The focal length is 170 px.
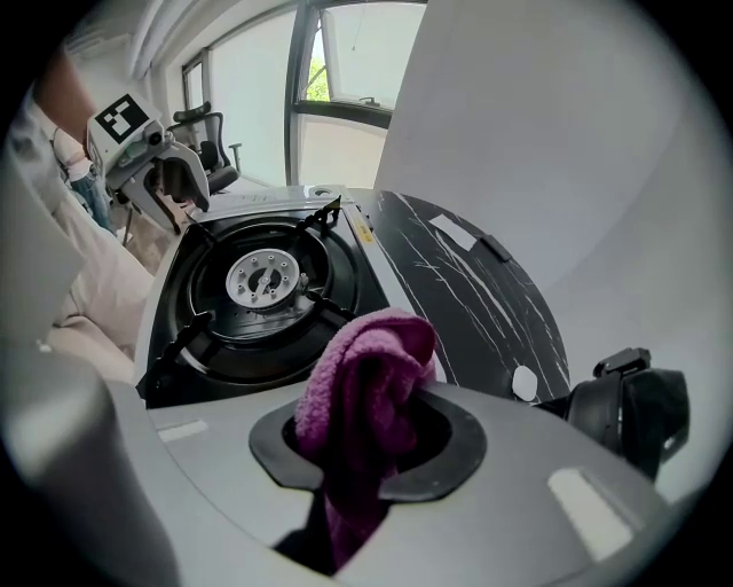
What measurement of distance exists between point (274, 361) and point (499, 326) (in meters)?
0.352

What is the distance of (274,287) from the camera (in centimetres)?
14.6

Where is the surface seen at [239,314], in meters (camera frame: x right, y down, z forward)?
(-0.102, 0.020, 0.118)

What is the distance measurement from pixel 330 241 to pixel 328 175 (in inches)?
54.92

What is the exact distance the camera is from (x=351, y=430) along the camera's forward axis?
0.064 metres

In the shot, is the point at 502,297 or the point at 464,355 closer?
the point at 464,355

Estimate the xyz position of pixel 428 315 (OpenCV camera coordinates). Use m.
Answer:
(0.093, 0.040, 0.254)

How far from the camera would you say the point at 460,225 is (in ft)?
1.524

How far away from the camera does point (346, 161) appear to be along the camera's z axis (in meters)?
1.075

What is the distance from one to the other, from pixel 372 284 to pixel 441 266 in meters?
0.224

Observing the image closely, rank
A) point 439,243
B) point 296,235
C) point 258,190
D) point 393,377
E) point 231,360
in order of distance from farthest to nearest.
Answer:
point 439,243 → point 258,190 → point 296,235 → point 231,360 → point 393,377

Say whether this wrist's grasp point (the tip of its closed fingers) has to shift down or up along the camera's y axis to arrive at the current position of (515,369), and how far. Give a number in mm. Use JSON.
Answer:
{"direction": "down", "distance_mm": 81}

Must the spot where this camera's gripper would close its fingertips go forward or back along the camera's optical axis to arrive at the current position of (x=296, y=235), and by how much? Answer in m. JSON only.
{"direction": "forward", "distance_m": 0.068}

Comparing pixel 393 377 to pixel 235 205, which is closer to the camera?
pixel 393 377

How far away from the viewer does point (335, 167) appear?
1.156m

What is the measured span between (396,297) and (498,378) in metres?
0.225

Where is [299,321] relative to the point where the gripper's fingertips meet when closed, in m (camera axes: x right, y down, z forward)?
(-0.043, -0.030, 0.011)

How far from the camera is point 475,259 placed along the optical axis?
0.375 meters

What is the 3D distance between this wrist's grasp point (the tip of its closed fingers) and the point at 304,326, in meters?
0.050

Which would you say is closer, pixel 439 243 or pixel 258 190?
pixel 258 190

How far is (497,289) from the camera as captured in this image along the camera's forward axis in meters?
0.331

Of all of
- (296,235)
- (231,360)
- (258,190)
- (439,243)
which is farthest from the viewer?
(439,243)

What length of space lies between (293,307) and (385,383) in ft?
0.321

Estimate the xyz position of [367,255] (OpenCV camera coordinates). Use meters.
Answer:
(-0.001, -0.038, 0.184)

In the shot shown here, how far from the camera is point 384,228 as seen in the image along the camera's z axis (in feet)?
1.189

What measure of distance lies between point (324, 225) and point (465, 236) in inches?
15.69

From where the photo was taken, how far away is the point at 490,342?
248 mm
